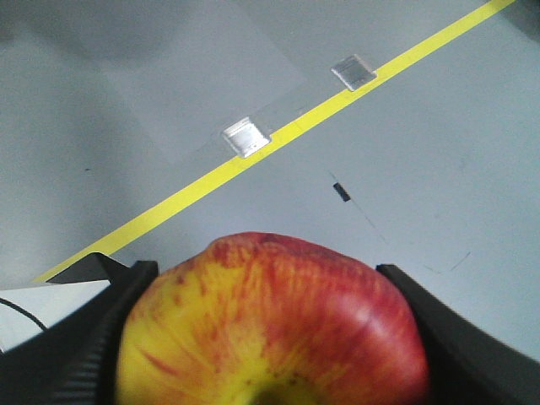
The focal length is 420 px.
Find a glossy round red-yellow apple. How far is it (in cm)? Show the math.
Location: (268, 318)
Opposite edges: (127, 318), (413, 318)
Apparent span = 413 - 127 = 286 px
Real span ≈ 6.4 cm
Distance from the camera = focal length * real span / apparent span = 420 * 6.4 / 286 = 9.4 cm
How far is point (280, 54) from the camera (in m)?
1.432
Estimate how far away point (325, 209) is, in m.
1.196
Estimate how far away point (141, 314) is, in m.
0.092
